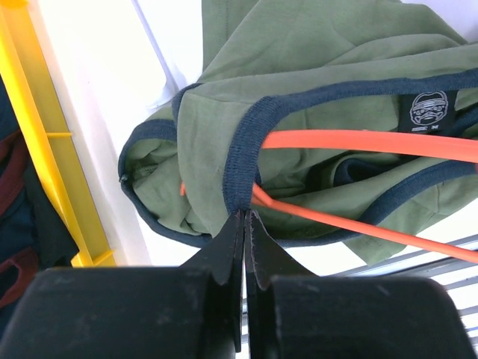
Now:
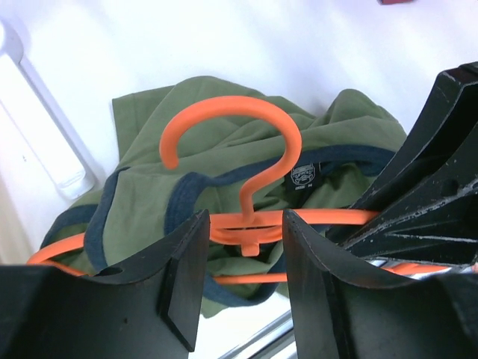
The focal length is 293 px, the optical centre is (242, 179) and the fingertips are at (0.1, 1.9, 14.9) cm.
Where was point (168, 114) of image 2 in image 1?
[266, 18]
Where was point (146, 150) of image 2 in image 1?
[233, 64]
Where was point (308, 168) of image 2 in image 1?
[438, 103]
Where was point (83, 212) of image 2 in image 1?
[158, 127]
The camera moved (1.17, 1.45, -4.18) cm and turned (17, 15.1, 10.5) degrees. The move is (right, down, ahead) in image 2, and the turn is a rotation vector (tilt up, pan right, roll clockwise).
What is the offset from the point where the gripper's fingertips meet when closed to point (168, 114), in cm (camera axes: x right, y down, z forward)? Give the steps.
In image 1: (266, 18)
Lens distortion: small
Corrected for the turn = (266, 18) rotated by (-17, -15.1, -10.5) degrees = (170, 121)
Disparity in y = 121 - 114 = 7 px, too small to triangulate
Estimated depth: about 27.8 cm
Right of the camera: about -7.1 cm
Down from the camera: about -6.3 cm
From the fingertips = (right, down, depth) - fingertips = (-7.1, -6.3, 27.8) - (0.1, 1.9, 14.9) = (-7.2, -8.2, 12.9) cm
Between the fingers? no
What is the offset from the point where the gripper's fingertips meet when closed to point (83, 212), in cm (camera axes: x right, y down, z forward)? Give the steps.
In image 1: (158, 127)
Lens distortion: small
Corrected for the turn = (158, 127) rotated by (-17, -15.1, -10.5) degrees = (64, 240)
Disparity in y = 240 - 212 = 28 px
Pixels from centre = 240 - 179 = 61 px
Depth = (focal length * move down - pixels from centre * move ahead) / disparity = (293 * 1.45 - 61 * (-4.18)) / 28 = (424.85 - (-254.98)) / 28 = 679.83 / 28 = 24.3 cm
Right of the camera: about -13.4 cm
Down from the camera: about 2.8 cm
From the fingertips = (right, down, depth) - fingertips = (-13.4, 2.8, 24.3) - (0.1, 1.9, 14.9) = (-13.5, 0.9, 9.4) cm
Between the fingers? no
